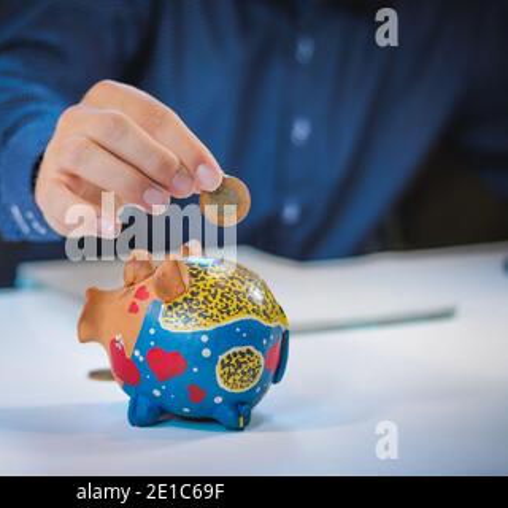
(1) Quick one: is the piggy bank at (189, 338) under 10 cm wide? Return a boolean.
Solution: True
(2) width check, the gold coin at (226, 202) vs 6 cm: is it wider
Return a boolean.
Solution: False
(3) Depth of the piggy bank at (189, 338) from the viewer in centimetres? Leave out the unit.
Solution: 81
